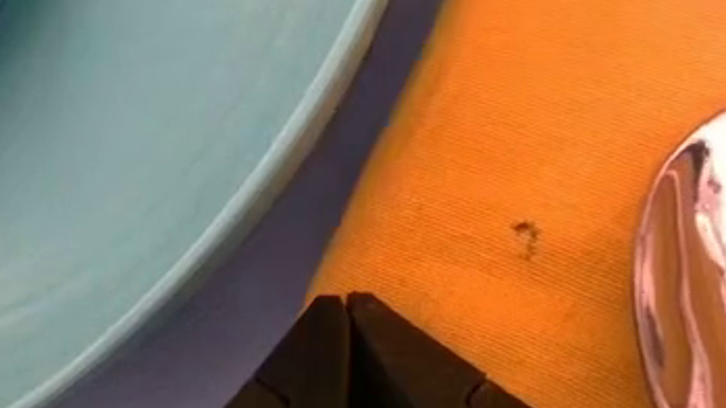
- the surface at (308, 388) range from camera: 0.072 m.
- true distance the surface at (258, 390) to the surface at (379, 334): 0.023 m.
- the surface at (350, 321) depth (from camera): 0.094 m.
